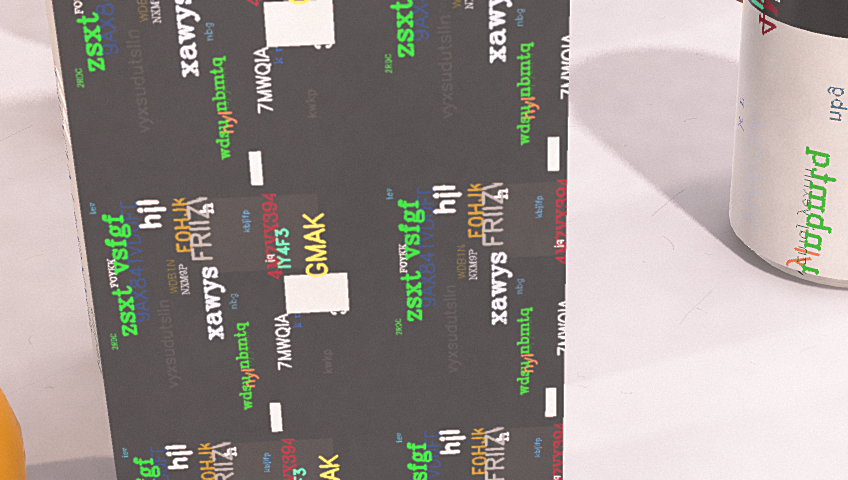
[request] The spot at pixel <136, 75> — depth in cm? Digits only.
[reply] 31.9
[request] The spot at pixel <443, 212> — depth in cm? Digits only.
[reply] 33.6
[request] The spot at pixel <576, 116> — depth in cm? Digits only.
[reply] 64.3
